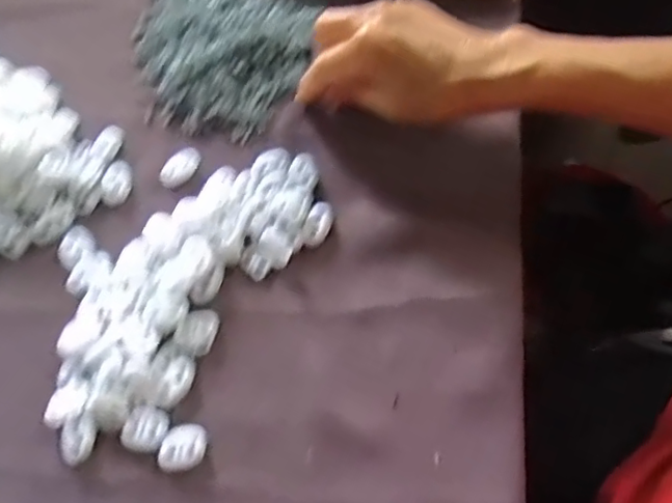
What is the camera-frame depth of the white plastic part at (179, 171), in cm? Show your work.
Edges: (197, 151), (163, 186)
Real size parallel to the image plane: about 3.0 cm
Size in pixels = sqrt((197 - 163)^2 + (186 - 151)^2) = 49 px
Focal length: about 620 px
Distance = focal length * real size / size in pixels = 620 * 3.0 / 49 = 38.0 cm
